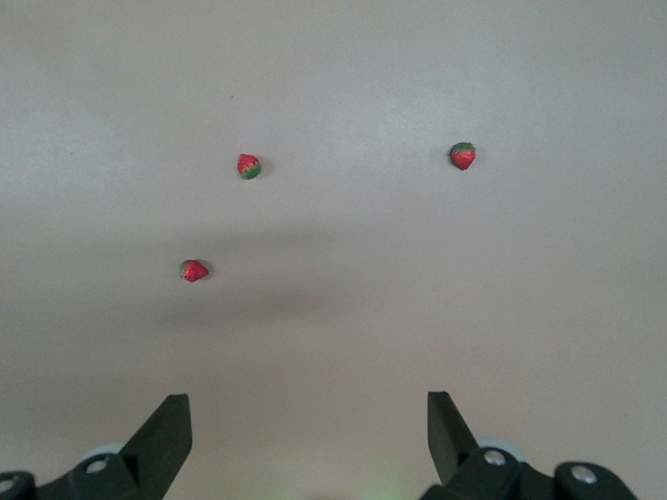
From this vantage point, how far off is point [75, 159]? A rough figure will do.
58 cm.
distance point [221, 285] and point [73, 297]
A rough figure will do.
23 cm.
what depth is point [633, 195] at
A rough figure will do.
57 cm.
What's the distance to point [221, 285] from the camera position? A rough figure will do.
61 cm.
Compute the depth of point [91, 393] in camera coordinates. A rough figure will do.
65 cm.
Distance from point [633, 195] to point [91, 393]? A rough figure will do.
88 cm.
